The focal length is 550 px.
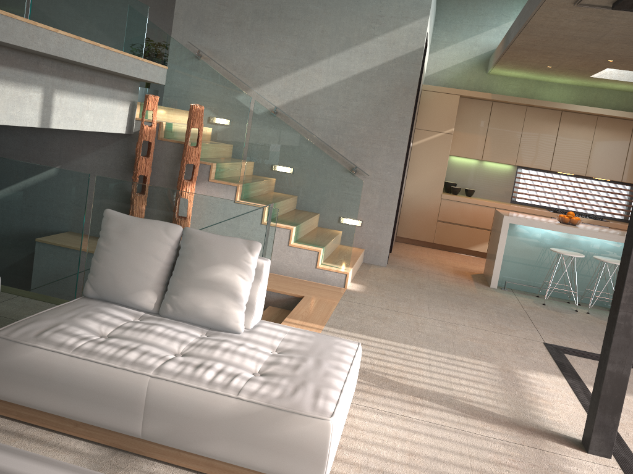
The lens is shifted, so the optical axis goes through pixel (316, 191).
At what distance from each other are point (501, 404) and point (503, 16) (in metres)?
7.17

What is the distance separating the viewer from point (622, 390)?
2.94 m

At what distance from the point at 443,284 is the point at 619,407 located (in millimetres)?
3486

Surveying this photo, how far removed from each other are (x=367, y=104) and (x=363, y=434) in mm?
4655

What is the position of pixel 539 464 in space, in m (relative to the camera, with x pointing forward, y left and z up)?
(2.80, -1.14, -1.40)

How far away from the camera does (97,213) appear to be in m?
3.81

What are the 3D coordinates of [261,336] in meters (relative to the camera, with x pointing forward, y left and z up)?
(2.90, 0.29, -0.77)

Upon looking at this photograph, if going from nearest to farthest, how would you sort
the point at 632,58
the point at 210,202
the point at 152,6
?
the point at 210,202 → the point at 632,58 → the point at 152,6

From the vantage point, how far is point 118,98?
5534mm

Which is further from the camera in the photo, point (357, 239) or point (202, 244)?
point (357, 239)

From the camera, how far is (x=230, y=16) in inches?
279

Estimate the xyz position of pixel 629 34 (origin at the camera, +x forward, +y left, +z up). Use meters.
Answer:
(5.38, -3.09, 1.54)

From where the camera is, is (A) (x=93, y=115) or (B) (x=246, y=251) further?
(A) (x=93, y=115)

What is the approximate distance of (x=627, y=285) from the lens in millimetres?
2896

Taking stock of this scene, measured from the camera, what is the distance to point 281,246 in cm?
569

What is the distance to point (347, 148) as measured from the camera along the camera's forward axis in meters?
6.91

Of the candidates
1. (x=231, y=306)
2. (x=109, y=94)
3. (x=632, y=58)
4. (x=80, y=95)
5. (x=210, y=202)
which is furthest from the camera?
(x=632, y=58)

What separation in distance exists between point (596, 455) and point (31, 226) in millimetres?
3892

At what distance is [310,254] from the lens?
18.5 feet

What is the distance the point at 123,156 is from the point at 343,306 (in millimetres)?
2938

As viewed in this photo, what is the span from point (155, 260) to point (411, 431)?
5.46 ft

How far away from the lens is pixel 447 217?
872 cm
